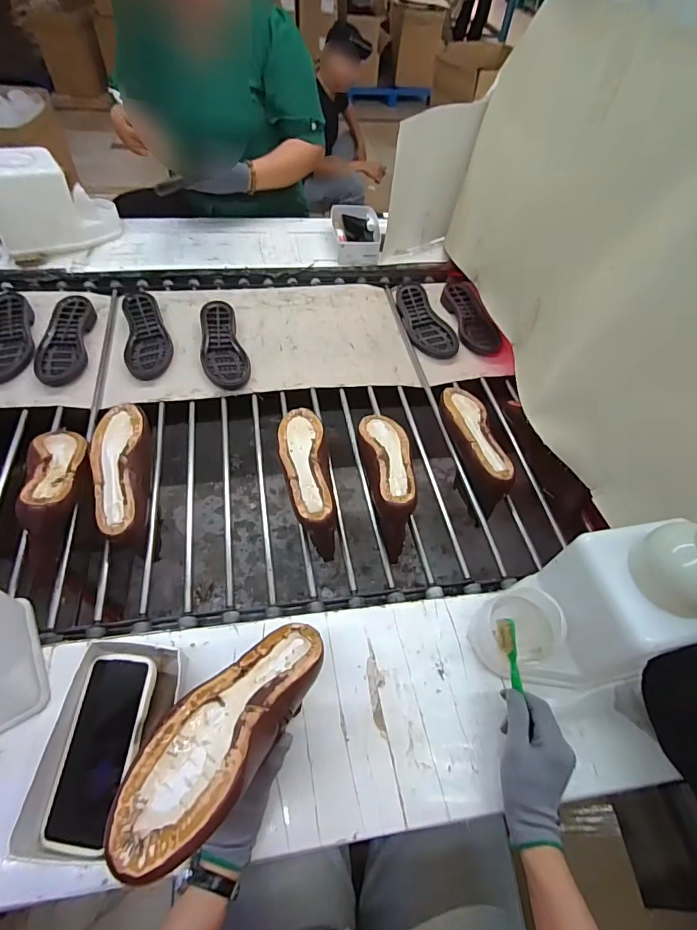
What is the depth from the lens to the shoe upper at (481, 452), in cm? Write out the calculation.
Edges: (446, 388), (496, 506)
Real span across the line of sight ≈ 23.2 cm
Apparent span = √((496 - 446)² + (506 - 388)²) = 128 px
Focal length ≈ 440 px
Distance from the camera = focal length · real span / apparent span = 440 · 23.2 / 128 = 79.8 cm
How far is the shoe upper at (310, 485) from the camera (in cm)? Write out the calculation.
Edges: (299, 408), (324, 562)
Real span across the line of sight ≈ 25.4 cm
Apparent span = √((324 - 299)² + (562 - 408)²) = 156 px
Distance from the camera = focal length · real span / apparent span = 440 · 25.4 / 156 = 71.6 cm
